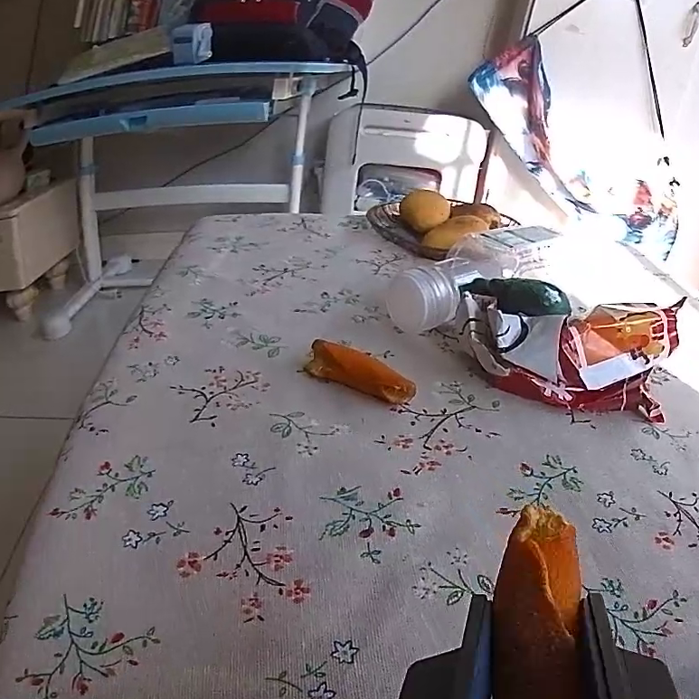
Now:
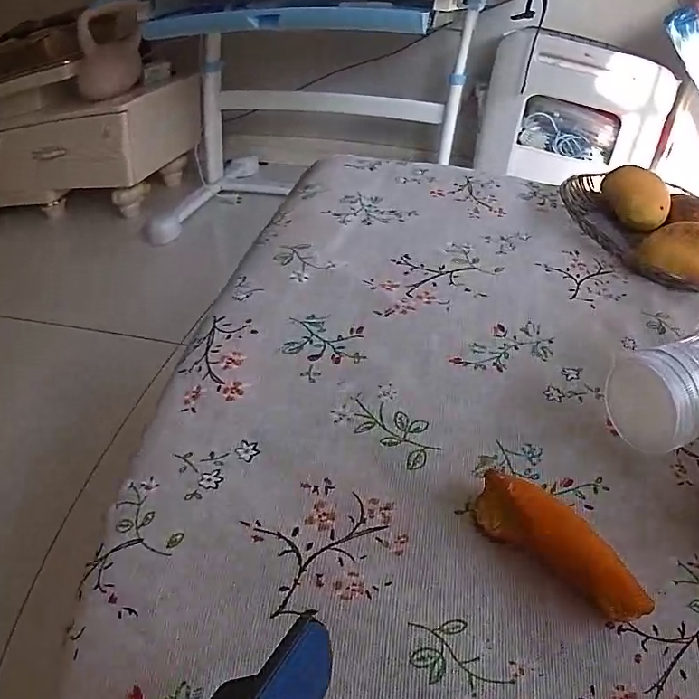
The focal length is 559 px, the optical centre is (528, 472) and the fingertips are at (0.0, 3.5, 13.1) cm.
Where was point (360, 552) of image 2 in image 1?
[241, 392]
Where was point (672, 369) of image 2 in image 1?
[421, 277]
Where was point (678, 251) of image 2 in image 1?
[449, 235]
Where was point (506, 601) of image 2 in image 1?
[330, 404]
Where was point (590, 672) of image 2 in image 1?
[381, 429]
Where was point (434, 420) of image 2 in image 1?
[284, 336]
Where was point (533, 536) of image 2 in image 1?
[342, 369]
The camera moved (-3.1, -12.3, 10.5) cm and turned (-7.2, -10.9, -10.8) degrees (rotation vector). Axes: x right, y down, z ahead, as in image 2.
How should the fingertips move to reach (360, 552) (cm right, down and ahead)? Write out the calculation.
In image 1: (241, 392)
Lens distortion: too large to triangulate
Depth ~ 17.0 cm
Right of the camera ~ -5.3 cm
Down from the camera ~ 2.5 cm
From the fingertips = (right, down, depth) - fingertips = (-5.3, 2.5, 17.0) - (0.0, 3.5, 13.1) = (-5.3, -1.0, 3.9) cm
Would closing now pinch that exact spot? no
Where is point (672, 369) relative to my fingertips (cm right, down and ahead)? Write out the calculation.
In image 1: (421, 277)
Lens distortion: too large to triangulate
Depth ~ 19.4 cm
Right of the camera ~ 5.2 cm
Down from the camera ~ -3.7 cm
From the fingertips = (right, down, depth) - fingertips = (5.2, -3.7, 19.4) - (0.0, 3.5, 13.1) = (5.2, -7.2, 6.3) cm
Would closing now pinch that exact spot? no
